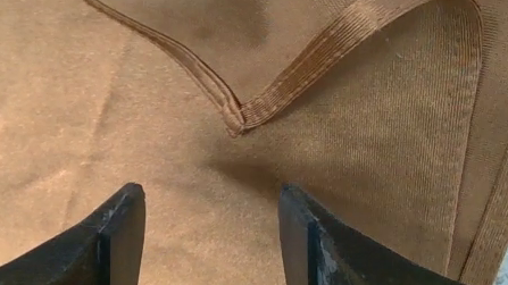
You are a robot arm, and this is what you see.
To bring the tool in line with the cloth at pixel (41,32), nudge it left.
Measured along the approach axis, the fingertips are short of the cloth at pixel (41,32) by 6.1cm.
